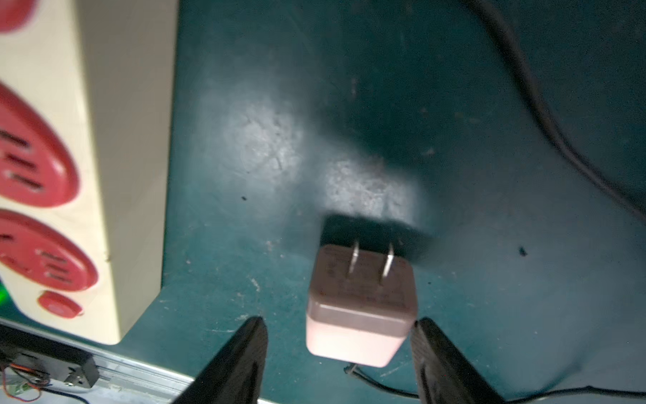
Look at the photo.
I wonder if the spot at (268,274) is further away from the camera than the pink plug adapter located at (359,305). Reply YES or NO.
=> YES
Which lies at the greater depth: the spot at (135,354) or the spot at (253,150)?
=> Farther: the spot at (135,354)
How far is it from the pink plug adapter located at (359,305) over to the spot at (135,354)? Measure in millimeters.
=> That's roughly 234 millimeters.
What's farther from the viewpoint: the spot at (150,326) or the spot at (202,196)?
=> It's the spot at (150,326).
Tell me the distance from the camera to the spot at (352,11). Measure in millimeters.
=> The depth is 61 millimeters.
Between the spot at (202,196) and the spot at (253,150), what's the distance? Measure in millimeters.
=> roughly 34 millimeters
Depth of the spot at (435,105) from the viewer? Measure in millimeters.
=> Close to 69 millimeters.
